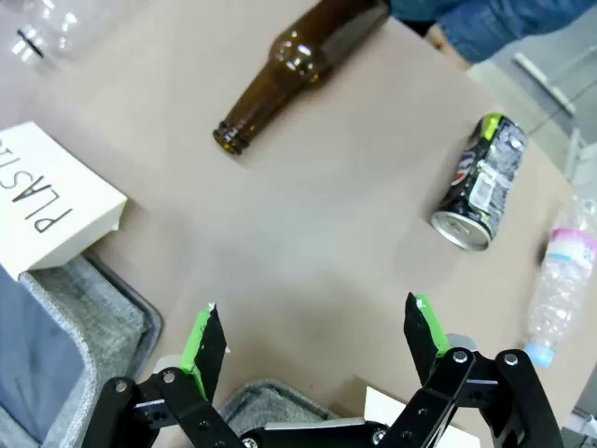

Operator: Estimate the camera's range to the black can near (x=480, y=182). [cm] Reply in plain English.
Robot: Looking through the camera, the black can near (x=480, y=182) is about 23.4cm away.
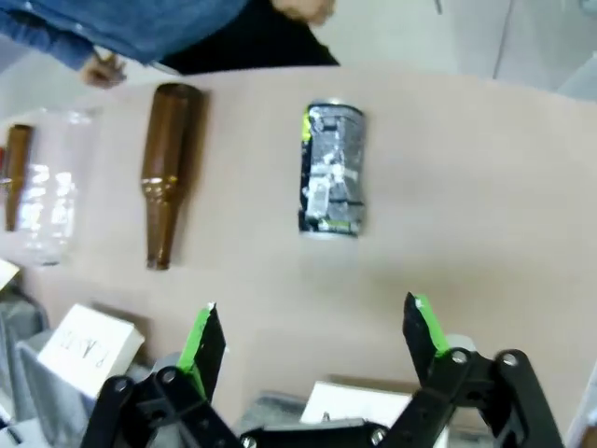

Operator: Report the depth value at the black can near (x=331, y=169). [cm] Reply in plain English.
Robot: The black can near (x=331, y=169) sits 26.8cm from the camera.
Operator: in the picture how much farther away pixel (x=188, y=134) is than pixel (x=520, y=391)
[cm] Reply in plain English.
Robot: The depth offset of pixel (x=188, y=134) relative to pixel (x=520, y=391) is 26.1cm.
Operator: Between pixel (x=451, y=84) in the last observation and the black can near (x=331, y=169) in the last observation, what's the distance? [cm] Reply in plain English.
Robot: The Euclidean distance from pixel (x=451, y=84) in the last observation to the black can near (x=331, y=169) in the last observation measures 14.4cm.
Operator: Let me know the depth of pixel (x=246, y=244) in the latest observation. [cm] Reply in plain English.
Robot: The image puts pixel (x=246, y=244) in the latest observation at a depth of 34.0cm.
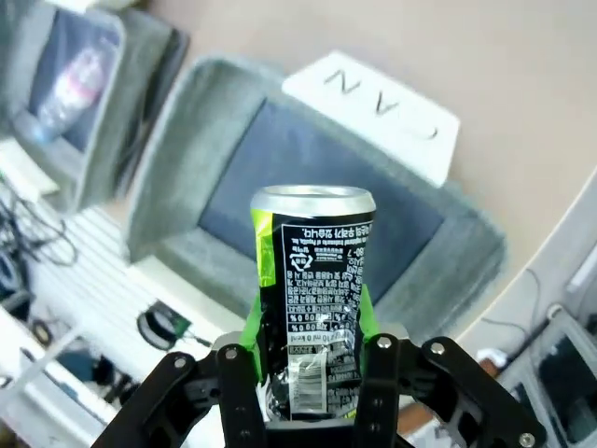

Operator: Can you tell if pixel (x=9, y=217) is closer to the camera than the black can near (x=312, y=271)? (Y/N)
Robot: N
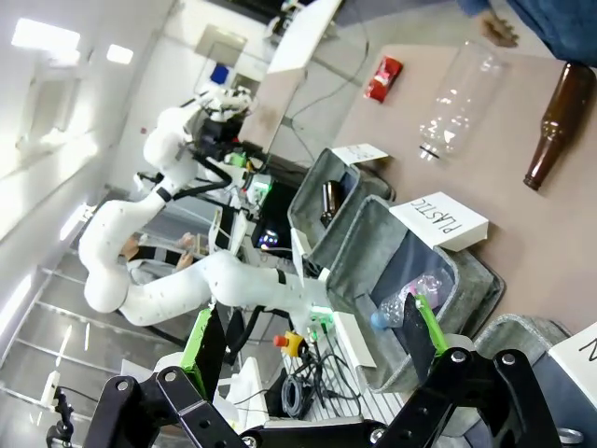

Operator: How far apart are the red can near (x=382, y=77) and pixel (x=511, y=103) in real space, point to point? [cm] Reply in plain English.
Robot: In the real scene, the red can near (x=382, y=77) and pixel (x=511, y=103) are separated by 41.3cm, point to point.
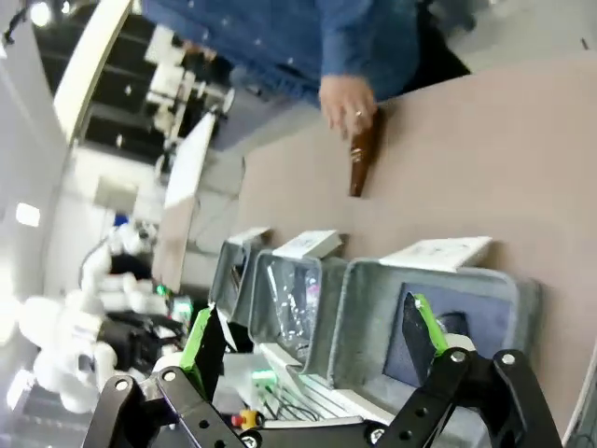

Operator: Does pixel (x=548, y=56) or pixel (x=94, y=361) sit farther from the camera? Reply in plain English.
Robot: Given pixel (x=548, y=56) and pixel (x=94, y=361), the farther one from the lens is pixel (x=548, y=56).
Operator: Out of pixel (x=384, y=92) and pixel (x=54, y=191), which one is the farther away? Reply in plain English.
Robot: Given pixel (x=384, y=92) and pixel (x=54, y=191), the farther one from the lens is pixel (x=54, y=191).
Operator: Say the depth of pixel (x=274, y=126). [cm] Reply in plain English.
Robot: The estimated depth of pixel (x=274, y=126) from the camera is 326.7cm.
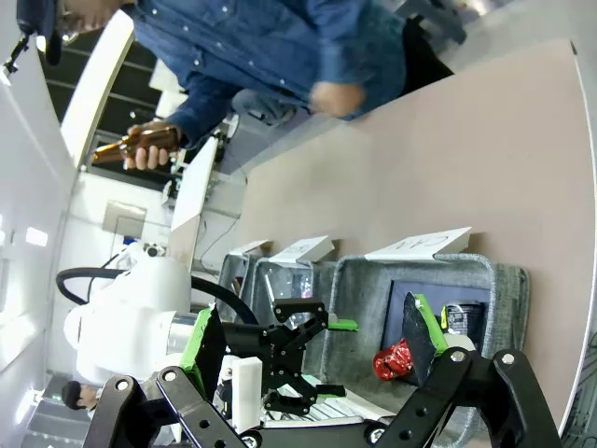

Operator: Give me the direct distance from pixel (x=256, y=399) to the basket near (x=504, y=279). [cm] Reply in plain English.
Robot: The Euclidean distance from pixel (x=256, y=399) to the basket near (x=504, y=279) measures 28.1cm.
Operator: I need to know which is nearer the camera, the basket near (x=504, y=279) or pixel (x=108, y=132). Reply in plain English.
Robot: Between the basket near (x=504, y=279) and pixel (x=108, y=132), the one more in the foreground is the basket near (x=504, y=279).
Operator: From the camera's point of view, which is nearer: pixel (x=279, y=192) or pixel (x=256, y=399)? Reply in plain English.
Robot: Out of pixel (x=279, y=192) and pixel (x=256, y=399), closest to the camera is pixel (x=256, y=399).
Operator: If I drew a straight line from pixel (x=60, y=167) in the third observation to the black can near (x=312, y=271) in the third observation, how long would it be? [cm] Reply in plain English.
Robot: The distance from pixel (x=60, y=167) in the third observation to the black can near (x=312, y=271) in the third observation is 41.1cm.
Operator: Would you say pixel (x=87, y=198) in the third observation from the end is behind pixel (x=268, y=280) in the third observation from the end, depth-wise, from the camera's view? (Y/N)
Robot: Y
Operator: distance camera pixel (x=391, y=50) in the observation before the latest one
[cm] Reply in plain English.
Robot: Along the camera's viewing axis, pixel (x=391, y=50) in the observation before the latest one is 63.6cm out.
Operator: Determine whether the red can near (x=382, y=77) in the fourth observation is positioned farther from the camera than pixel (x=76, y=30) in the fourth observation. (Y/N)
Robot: N
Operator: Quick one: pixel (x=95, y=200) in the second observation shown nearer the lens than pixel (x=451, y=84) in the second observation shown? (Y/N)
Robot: N
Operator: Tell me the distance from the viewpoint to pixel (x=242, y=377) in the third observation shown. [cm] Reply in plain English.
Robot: From the lens, pixel (x=242, y=377) in the third observation shown is about 9.9cm away.
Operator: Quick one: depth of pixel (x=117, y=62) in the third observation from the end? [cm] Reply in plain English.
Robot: The distance between the camera and pixel (x=117, y=62) in the third observation from the end comes out to 333.1cm.
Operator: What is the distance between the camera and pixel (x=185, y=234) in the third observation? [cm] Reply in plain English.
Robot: From the lens, pixel (x=185, y=234) in the third observation is about 36.1cm away.
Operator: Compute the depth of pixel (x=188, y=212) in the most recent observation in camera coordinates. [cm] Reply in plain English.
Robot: Pixel (x=188, y=212) in the most recent observation sits 246.5cm from the camera.
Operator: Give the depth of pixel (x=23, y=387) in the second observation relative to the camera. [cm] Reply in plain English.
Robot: From the lens, pixel (x=23, y=387) in the second observation is about 39.3cm away.
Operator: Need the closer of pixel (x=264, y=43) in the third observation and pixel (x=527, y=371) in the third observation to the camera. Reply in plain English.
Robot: Of pixel (x=264, y=43) in the third observation and pixel (x=527, y=371) in the third observation, the lower depth value goes to pixel (x=264, y=43) in the third observation.
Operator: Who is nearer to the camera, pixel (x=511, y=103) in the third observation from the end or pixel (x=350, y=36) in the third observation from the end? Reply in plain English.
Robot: The nearer to the camera, of pixel (x=511, y=103) in the third observation from the end and pixel (x=350, y=36) in the third observation from the end, is pixel (x=511, y=103) in the third observation from the end.
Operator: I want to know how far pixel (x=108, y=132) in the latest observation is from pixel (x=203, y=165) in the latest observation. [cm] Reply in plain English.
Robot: The distance from pixel (x=108, y=132) in the latest observation to pixel (x=203, y=165) in the latest observation is 351.6cm.
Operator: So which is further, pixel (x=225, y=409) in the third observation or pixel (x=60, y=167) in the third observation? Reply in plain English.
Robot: Comparing pixel (x=60, y=167) in the third observation and pixel (x=225, y=409) in the third observation, the more distant object is pixel (x=60, y=167) in the third observation.
